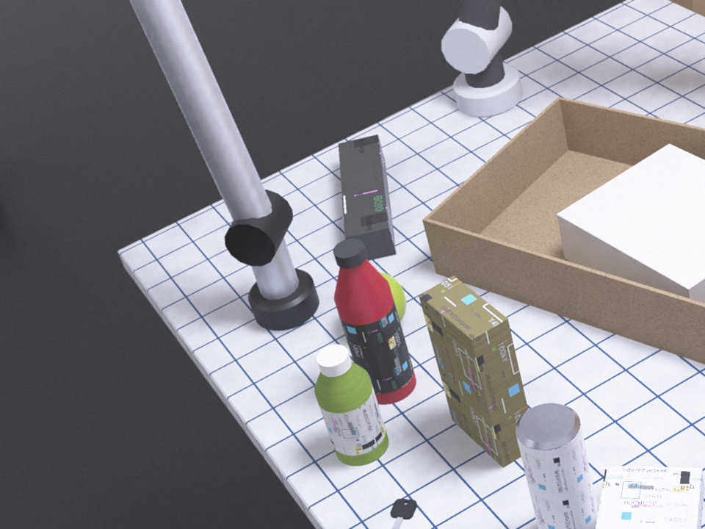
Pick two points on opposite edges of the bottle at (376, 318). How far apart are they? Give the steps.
Real size: about 5.5 cm
Edge pixels: (343, 329), (397, 312)
Size in pixels = sqrt((397 - 343)^2 + (329 - 312)^2) = 57 px
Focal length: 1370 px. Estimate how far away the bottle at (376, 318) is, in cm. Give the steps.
Distance = focal length * real size / size in pixels = 1370 * 5.5 / 57 = 132.2 cm
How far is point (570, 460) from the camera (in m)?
1.101
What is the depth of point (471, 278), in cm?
148.1
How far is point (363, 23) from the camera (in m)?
4.171
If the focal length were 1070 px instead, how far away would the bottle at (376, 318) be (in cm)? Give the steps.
Distance = focal length * real size / size in pixels = 1070 * 5.5 / 57 = 103.2 cm
